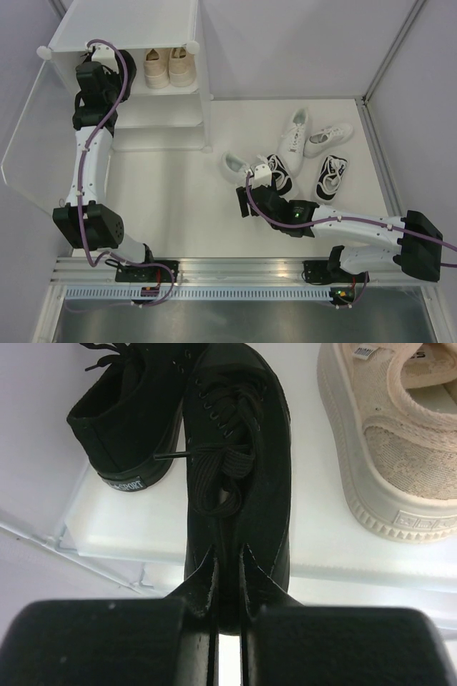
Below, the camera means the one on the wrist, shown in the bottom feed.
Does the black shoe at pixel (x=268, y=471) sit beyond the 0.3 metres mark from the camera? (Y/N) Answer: N.
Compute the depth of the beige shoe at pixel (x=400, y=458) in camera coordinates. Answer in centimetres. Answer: Approximately 15.2 centimetres.
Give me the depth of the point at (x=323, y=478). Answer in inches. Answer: Approximately 8.4 inches.
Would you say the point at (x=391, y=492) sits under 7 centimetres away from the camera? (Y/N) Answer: N.
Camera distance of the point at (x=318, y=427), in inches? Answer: Approximately 9.3 inches.
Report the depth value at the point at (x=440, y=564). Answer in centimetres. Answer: Approximately 17.6 centimetres.
